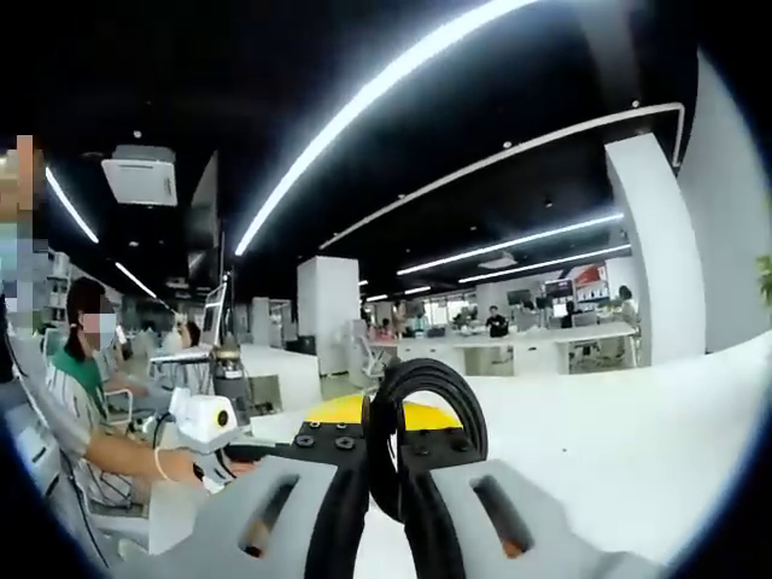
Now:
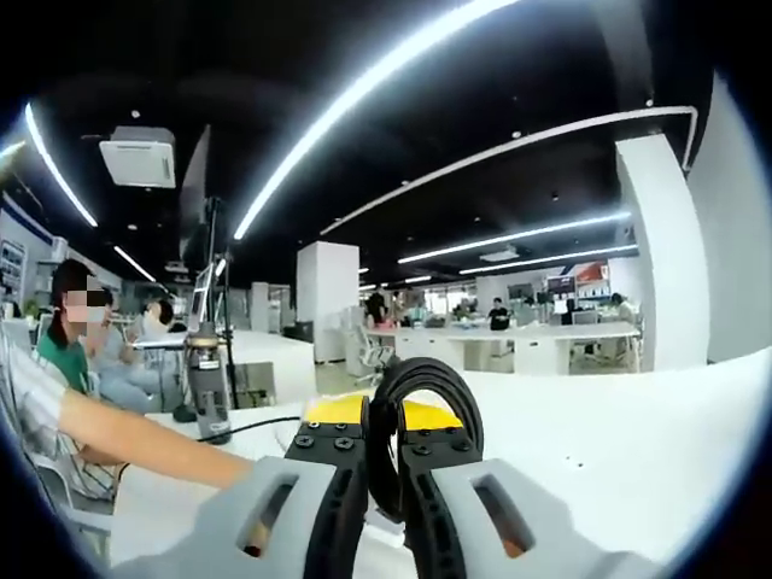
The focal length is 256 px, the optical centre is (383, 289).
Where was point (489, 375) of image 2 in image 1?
[489, 379]
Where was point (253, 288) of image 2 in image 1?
[254, 304]
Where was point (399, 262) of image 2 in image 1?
[399, 273]
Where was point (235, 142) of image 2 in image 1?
[235, 161]
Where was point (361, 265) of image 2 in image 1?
[360, 278]
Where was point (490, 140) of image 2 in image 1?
[482, 151]
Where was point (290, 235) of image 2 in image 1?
[290, 251]
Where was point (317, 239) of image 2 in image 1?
[316, 254]
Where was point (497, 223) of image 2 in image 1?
[493, 231]
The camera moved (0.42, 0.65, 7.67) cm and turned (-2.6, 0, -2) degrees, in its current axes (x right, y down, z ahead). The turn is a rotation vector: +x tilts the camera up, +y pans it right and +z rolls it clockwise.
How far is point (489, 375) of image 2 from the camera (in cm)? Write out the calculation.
In image 1: (489, 379)
Lens distortion: too large to triangulate
Depth by eye ~ 91.3 cm
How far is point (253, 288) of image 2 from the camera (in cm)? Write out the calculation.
In image 1: (254, 304)
Lens distortion: too large to triangulate
Depth by eye ~ 503.3 cm
